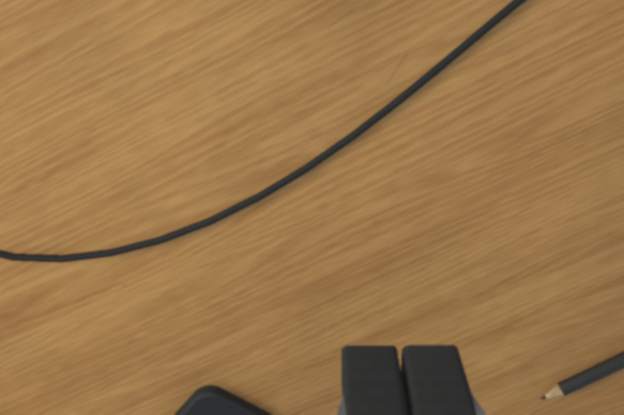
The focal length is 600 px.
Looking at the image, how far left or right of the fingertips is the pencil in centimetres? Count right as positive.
+13.4
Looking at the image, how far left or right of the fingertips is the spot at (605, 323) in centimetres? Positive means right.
+13.1
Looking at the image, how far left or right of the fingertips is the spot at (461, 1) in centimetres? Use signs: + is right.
+4.2
